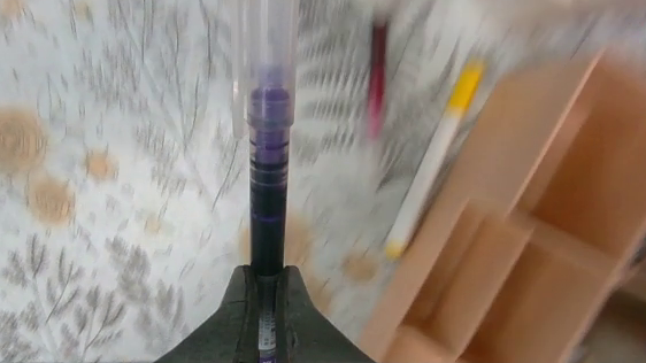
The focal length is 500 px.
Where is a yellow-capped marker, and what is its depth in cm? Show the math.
Position in the image: (461, 100)
Edges: (389, 259), (477, 60)
Apparent size = √((477 - 389)² + (259 - 60)²) = 218 px
True size ≈ 12.9 cm
Distance = focal length × true size / apparent size = 500 × 12.9 / 218 = 29.6 cm
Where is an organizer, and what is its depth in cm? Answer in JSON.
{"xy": [583, 144], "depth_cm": 29.5}
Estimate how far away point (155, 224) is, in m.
0.309
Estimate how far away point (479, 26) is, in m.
0.294
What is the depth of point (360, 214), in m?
0.312
